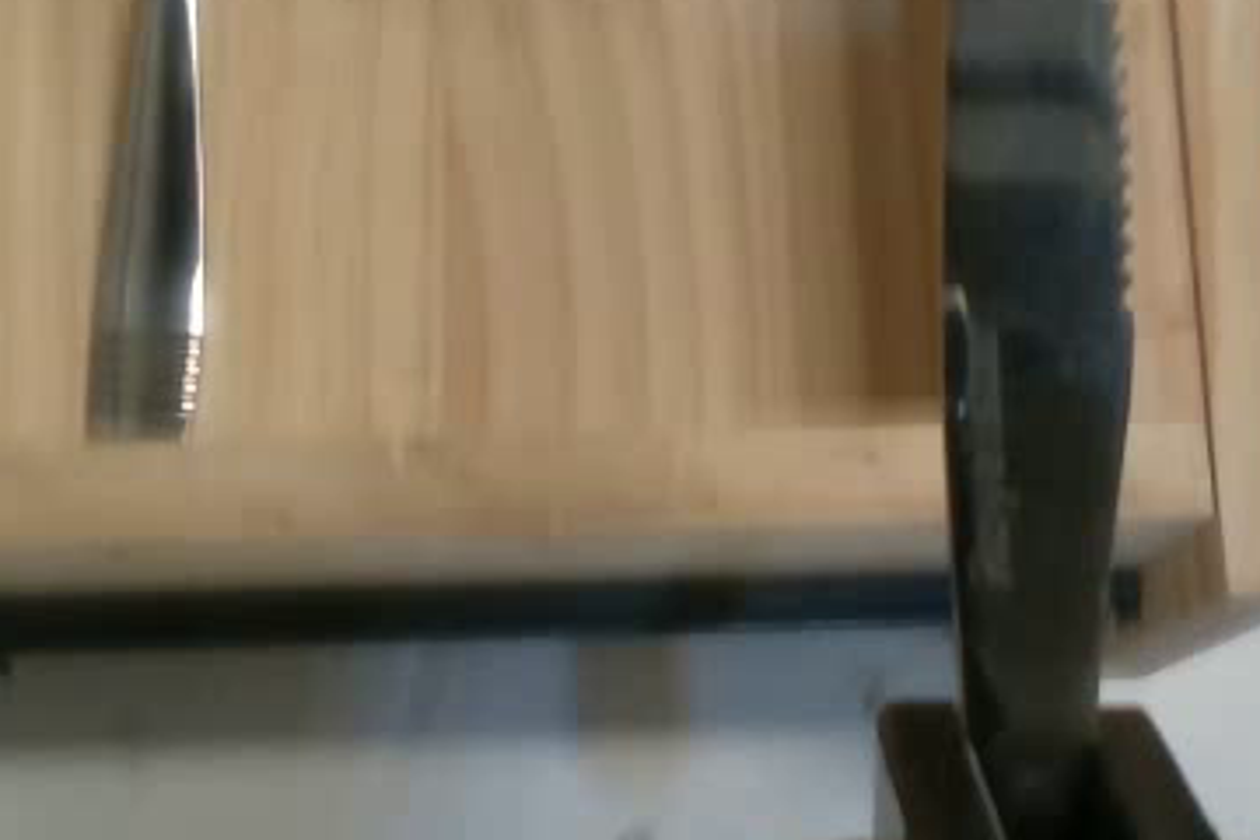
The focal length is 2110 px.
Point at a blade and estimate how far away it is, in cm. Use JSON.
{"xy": [1034, 148], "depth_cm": 16.7}
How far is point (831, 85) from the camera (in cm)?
41.6
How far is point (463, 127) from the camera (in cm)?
41.1
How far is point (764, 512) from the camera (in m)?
0.307
